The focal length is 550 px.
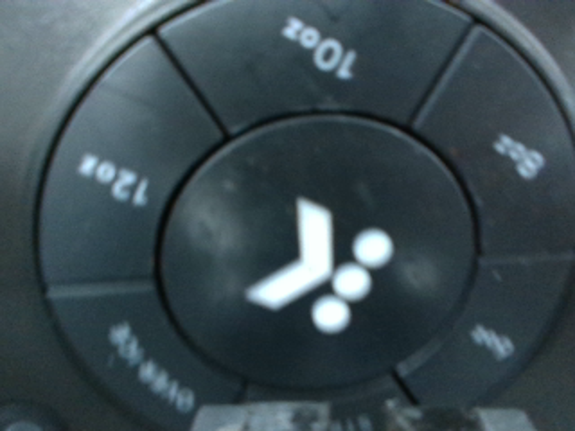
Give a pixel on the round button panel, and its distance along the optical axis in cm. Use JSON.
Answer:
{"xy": [315, 216], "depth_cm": 6.4}

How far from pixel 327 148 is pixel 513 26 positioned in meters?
0.023

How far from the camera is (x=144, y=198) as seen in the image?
0.200 ft

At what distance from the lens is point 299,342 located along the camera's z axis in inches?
2.79

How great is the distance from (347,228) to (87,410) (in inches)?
1.70

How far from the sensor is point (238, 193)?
6.2 cm

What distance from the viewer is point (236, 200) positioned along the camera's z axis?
62mm

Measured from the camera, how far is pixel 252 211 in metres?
0.063

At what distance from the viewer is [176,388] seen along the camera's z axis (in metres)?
0.072

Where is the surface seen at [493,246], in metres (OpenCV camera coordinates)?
(0.024, 0.004, 0.068)

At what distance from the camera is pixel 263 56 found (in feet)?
0.183

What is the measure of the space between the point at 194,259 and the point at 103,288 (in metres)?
0.012

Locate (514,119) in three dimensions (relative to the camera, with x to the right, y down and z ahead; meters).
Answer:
(0.024, -0.011, 0.061)

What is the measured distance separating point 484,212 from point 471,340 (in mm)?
19

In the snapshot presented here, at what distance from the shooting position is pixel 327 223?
0.212ft
